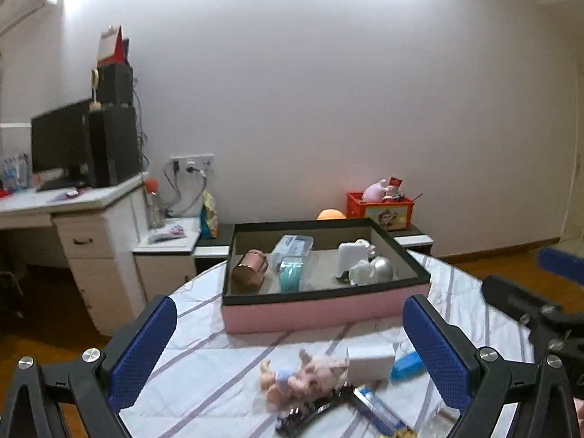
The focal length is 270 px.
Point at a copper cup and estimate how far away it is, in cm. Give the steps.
Pixel: (250, 272)
Opposite edges: (239, 286), (266, 255)
Size in pixels = √((266 - 239)² + (286 - 255)²) = 41 px
Real size ≈ 6.5 cm
Distance from the camera = focal length · real size / size in pixels = 270 · 6.5 / 41 = 42.8 cm
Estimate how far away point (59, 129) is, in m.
1.059
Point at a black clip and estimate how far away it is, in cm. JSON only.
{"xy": [316, 411], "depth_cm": 20.5}
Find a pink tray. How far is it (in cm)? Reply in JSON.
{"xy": [325, 316], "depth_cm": 32.5}
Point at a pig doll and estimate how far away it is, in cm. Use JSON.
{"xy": [307, 374], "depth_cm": 22.3}
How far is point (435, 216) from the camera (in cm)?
163.5
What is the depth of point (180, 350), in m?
0.281
